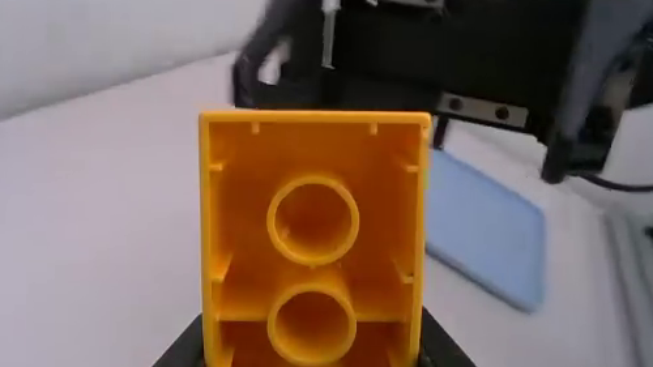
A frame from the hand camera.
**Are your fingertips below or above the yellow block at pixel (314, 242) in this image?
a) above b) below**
b) below

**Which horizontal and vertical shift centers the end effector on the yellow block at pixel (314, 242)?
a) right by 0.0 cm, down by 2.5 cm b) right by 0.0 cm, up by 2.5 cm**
b) right by 0.0 cm, up by 2.5 cm

